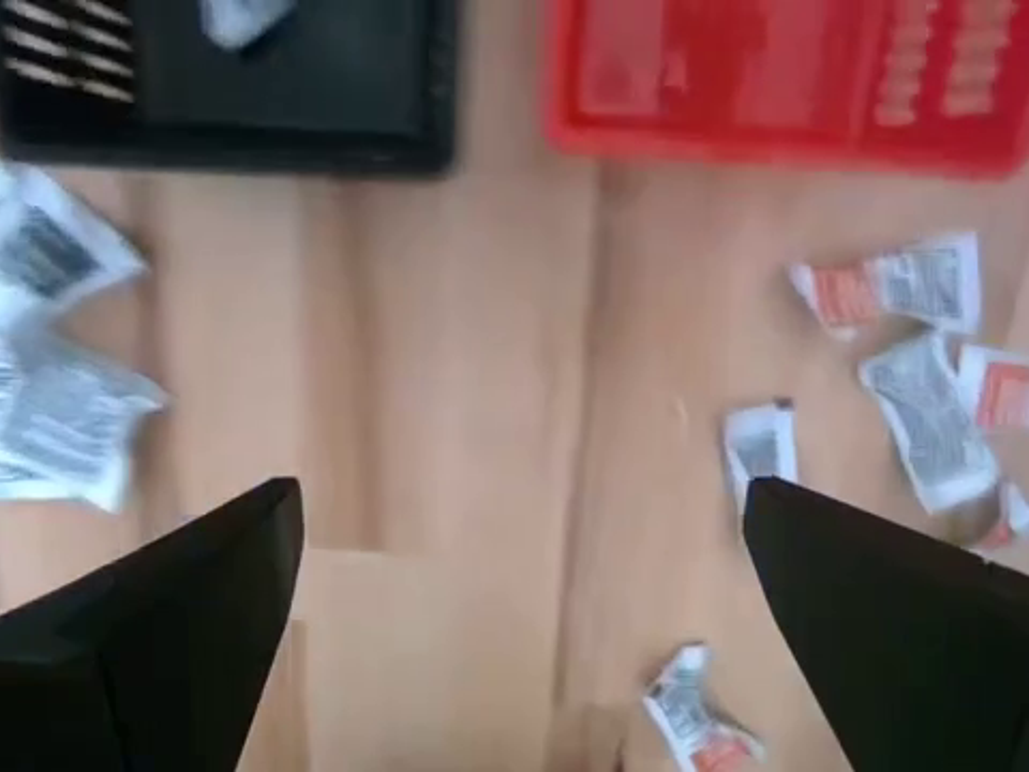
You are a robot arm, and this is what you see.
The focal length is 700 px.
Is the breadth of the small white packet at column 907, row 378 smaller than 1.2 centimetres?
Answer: no
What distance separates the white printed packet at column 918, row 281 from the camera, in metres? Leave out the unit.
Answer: 0.215
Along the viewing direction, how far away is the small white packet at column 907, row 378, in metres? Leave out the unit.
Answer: 0.228
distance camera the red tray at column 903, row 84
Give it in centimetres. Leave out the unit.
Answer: 19.2
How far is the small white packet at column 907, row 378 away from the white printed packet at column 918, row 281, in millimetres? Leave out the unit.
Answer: 33
